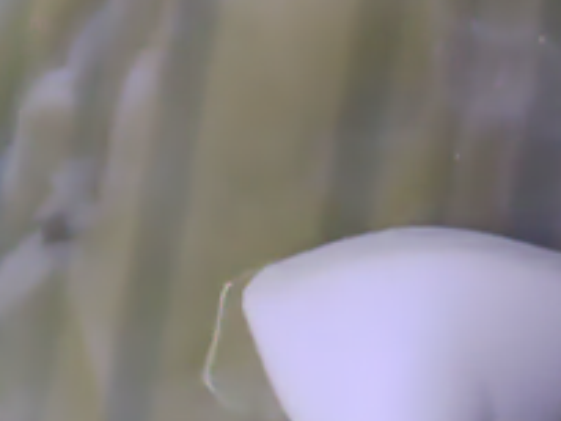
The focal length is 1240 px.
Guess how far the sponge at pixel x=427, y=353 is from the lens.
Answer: Estimated at 18.4 cm.
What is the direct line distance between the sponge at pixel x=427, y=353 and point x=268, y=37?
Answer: My estimate is 10.7 cm.
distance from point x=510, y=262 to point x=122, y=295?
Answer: 10.7 cm
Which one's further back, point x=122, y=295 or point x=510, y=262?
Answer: Point x=122, y=295 lies farther out.
